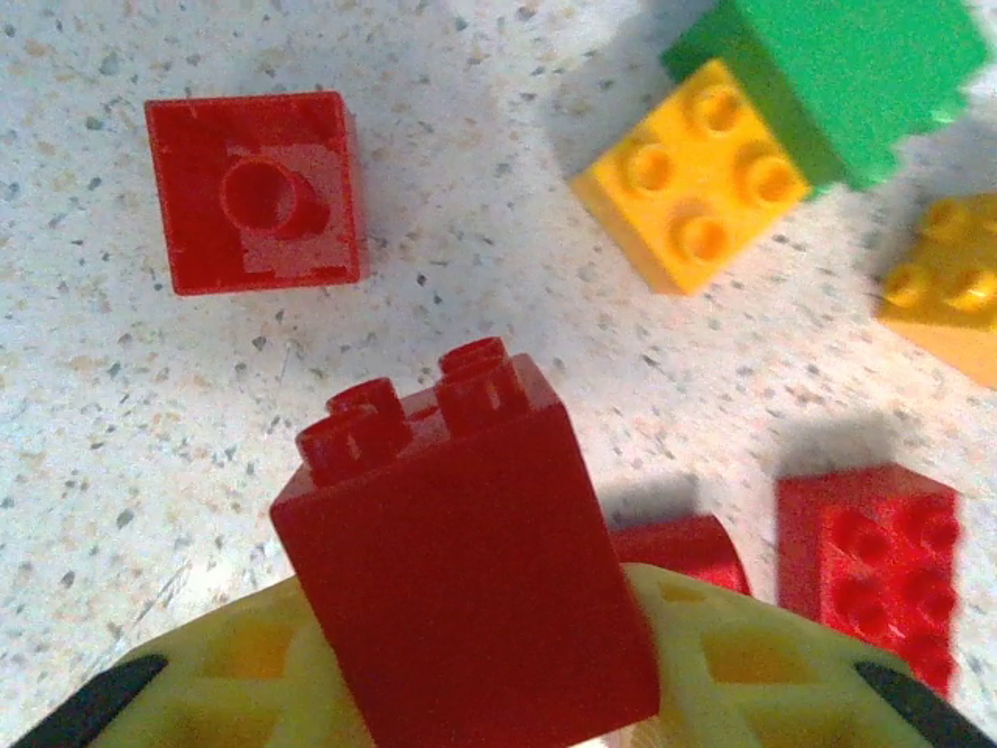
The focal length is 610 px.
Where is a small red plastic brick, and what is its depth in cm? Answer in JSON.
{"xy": [257, 172], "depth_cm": 10.5}
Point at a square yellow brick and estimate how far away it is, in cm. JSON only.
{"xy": [701, 178], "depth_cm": 11.2}
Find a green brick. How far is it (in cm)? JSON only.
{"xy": [846, 77], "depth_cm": 10.0}
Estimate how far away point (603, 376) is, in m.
0.137
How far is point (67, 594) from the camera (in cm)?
13.3
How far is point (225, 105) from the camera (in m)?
0.098
